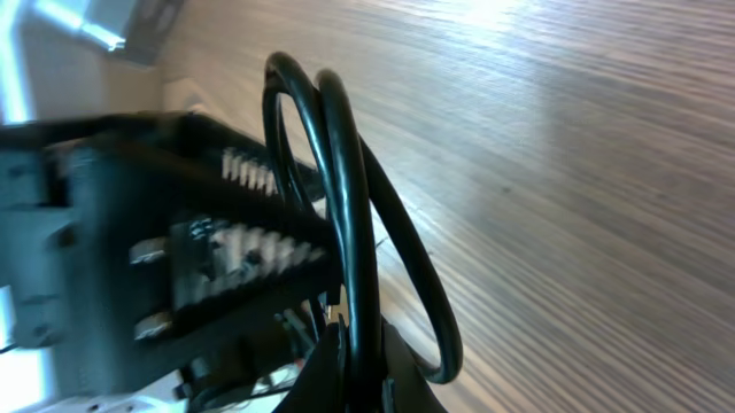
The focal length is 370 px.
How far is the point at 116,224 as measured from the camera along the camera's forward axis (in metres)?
0.085

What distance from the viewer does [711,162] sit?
18.5 centimetres

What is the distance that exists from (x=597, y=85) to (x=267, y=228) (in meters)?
0.210

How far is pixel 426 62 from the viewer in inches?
11.56

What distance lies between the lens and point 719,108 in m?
0.180

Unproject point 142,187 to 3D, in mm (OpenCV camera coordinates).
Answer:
(-51, -4, 85)

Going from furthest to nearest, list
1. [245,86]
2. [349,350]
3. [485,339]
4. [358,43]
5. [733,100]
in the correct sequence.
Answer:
1. [245,86]
2. [358,43]
3. [485,339]
4. [733,100]
5. [349,350]

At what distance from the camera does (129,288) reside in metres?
0.091

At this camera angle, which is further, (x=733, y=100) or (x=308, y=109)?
(x=733, y=100)

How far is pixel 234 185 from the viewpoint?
100mm

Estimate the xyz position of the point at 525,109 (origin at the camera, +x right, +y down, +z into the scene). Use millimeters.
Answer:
(107, -64, 246)

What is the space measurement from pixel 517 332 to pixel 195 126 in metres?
0.255

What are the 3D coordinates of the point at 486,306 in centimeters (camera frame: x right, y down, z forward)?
(9.6, 7.9, 29.0)

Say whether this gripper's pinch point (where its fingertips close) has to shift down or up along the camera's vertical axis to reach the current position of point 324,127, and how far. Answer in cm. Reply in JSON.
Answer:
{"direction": "up", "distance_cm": 5.2}

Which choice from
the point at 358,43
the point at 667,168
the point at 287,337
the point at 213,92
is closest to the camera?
the point at 667,168

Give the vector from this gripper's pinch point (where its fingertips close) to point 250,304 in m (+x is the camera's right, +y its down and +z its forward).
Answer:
(-0.033, -0.006, 0.013)

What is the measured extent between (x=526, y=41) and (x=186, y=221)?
0.769 feet

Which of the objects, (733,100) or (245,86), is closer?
(733,100)

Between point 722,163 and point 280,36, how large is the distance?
40.5cm

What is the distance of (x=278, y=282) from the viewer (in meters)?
0.112

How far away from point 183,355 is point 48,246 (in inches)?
1.66

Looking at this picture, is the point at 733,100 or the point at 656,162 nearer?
the point at 733,100

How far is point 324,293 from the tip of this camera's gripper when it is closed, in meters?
0.028

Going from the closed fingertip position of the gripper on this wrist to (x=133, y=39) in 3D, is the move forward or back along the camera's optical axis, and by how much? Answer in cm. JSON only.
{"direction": "forward", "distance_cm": 3.6}

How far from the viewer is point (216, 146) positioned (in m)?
0.189

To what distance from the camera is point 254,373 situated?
0.400 m
